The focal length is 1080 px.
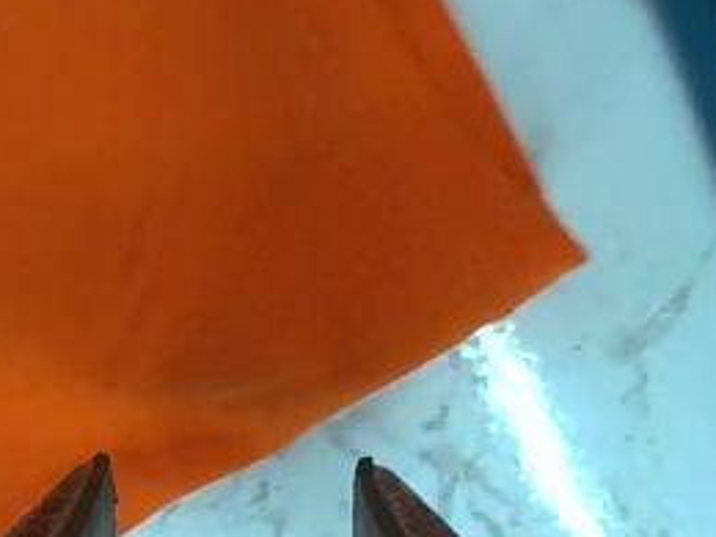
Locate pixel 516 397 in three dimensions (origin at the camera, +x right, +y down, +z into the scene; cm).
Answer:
(2.6, 2.2, 18.3)

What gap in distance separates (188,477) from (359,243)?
4.8cm

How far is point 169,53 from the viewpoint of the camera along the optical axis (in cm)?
16.8

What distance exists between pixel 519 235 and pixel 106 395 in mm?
72

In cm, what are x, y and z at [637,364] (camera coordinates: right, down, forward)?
(4.6, 1.6, 18.4)

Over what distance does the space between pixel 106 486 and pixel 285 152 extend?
63mm

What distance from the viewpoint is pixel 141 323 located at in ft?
0.570

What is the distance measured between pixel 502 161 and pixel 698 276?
0.038 m

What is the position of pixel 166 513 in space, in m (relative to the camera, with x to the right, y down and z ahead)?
(-0.033, 0.042, 0.182)

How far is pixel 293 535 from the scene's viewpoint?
0.184 metres

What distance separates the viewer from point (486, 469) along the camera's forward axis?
0.184 m

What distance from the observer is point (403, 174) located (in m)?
0.174

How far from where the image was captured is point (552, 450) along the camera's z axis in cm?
18.5

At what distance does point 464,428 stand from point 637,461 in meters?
0.030

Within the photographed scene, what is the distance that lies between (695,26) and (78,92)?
0.095m

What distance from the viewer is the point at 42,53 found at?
0.545ft

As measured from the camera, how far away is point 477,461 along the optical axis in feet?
0.604

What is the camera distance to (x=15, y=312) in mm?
171
